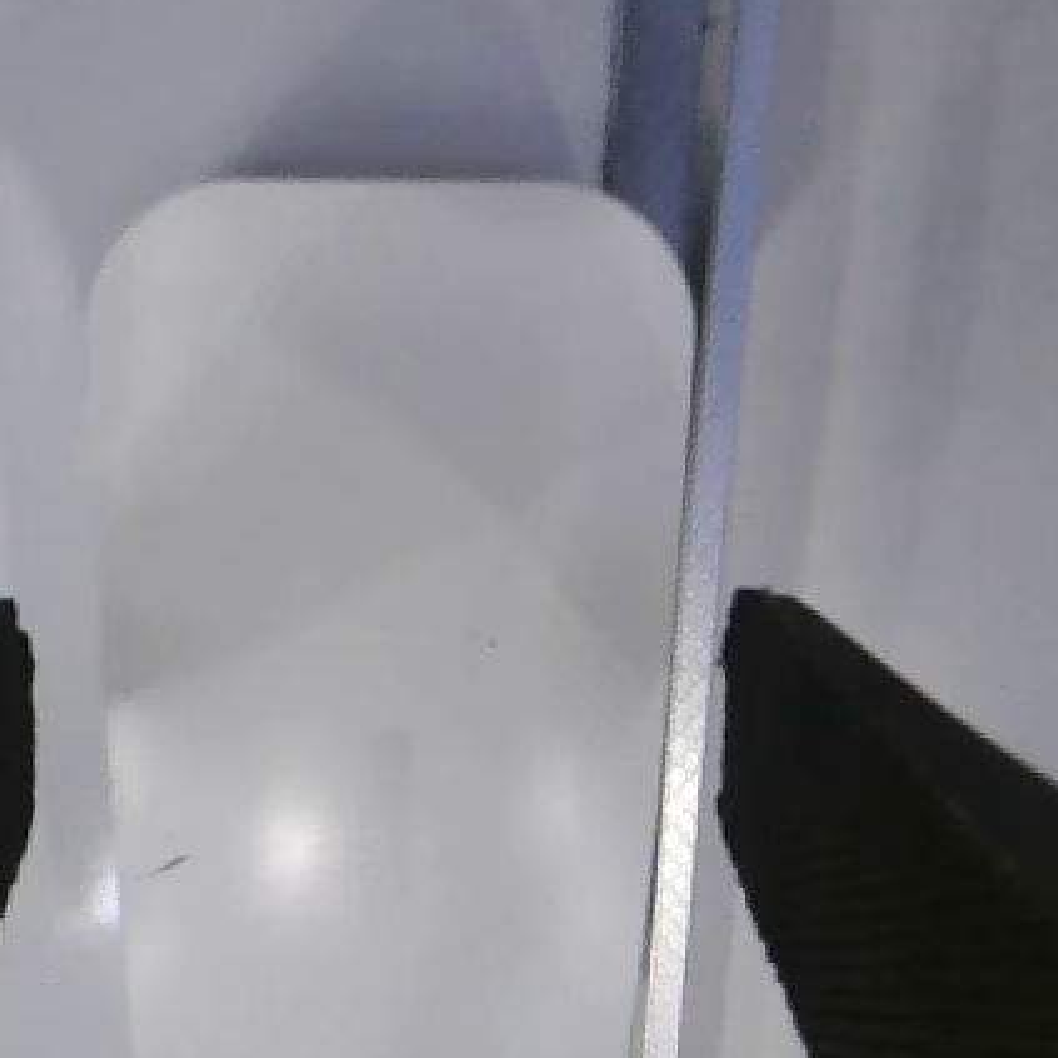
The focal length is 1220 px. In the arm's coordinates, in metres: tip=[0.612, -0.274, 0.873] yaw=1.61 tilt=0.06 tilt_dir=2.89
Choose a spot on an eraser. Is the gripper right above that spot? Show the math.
Eraser: pixel (381, 441)
Spot straight below the gripper: (370, 619)
Gap right in the image ≈ 0.001 m
Gap up in the image ≈ 0.020 m
Image right, in the arm's axes = (cos(yaw), sin(yaw)) = (cos(1.61), sin(1.61)) = (-0.039, 0.999)
Image up, in the arm's axes = (-sin(yaw), cos(yaw)) = (-0.999, -0.039)
Move = gap right * image right + gap up * image up = 0.001 * (-0.039, 0.999) + 0.020 * (-0.999, -0.039) = (-0.020, 0.000) m
Target = tip + move = (0.612, -0.274) + (-0.020, 0.000) = (0.592, -0.274) m
Length of the move = sqrt((-0.020)^2 + 0.000^2) = 0.02000 m
Lined up (within 0.02 m)? 0.02000 >= 0.02, so no
